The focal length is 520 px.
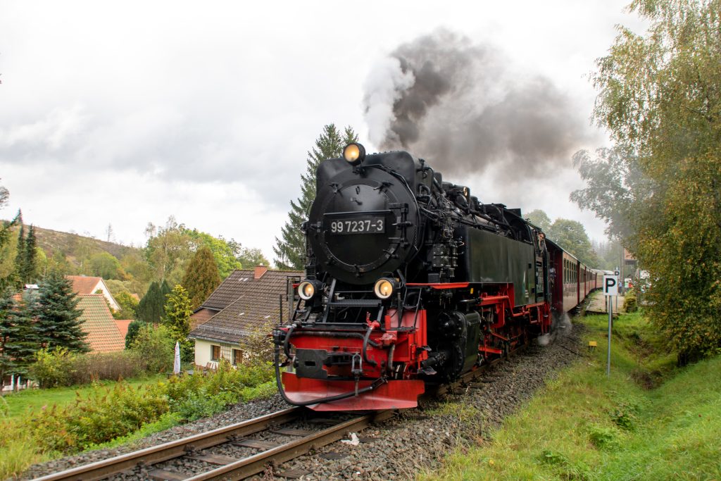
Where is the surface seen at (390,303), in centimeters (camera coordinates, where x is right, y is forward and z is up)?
(39, 667, -82)

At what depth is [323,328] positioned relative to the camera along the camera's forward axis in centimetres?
652

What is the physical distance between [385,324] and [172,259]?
179 ft

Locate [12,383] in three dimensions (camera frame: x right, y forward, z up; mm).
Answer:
(-14949, 22234, -6137)

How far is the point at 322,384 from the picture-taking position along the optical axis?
659 centimetres

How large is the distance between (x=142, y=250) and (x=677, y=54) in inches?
2966

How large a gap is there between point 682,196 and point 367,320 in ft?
26.5

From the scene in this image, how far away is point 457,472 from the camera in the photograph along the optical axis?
477 centimetres

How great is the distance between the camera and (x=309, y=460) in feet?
16.4

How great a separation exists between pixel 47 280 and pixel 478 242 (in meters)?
23.2

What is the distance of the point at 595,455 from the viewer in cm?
559

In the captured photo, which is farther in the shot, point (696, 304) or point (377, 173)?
point (696, 304)

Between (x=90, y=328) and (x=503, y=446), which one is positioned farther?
(x=90, y=328)

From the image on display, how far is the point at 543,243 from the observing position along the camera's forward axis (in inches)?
537

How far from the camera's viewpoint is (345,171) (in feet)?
24.8

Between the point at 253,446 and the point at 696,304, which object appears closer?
the point at 253,446

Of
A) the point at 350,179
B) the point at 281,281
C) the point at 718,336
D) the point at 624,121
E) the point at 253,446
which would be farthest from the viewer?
the point at 281,281

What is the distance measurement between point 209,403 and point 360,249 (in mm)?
2942

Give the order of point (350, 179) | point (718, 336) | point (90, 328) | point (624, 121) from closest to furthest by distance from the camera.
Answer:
1. point (350, 179)
2. point (718, 336)
3. point (624, 121)
4. point (90, 328)

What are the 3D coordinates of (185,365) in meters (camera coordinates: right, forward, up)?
(-9.29, 27.48, -6.65)

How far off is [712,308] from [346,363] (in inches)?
349

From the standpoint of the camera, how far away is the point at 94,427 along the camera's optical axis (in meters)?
6.53

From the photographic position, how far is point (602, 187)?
32.0 m
